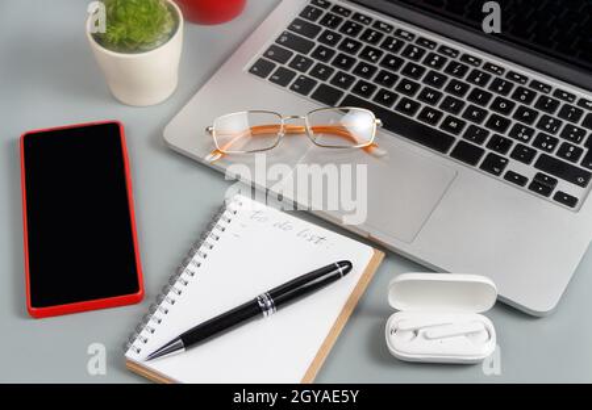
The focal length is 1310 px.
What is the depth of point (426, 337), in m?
0.84
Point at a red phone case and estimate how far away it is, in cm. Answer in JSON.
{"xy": [130, 203], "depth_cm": 90.8}
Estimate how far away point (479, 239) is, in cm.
88.9
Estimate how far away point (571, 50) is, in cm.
95.4
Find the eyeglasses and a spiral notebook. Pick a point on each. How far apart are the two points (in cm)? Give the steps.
Eyeglasses: pixel (276, 128), depth ≈ 94.7 cm
Spiral notebook: pixel (241, 277), depth ≈ 88.0 cm
Gap in the image plane ≈ 10.7 cm
Depth gap = 94.7 - 88.0 = 6.7 cm
Straight-line distance = √(gap in the image plane² + depth gap²) = √(10.7² + 6.7²) = 12.6 cm
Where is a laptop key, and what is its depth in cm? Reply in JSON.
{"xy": [405, 126], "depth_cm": 94.9}
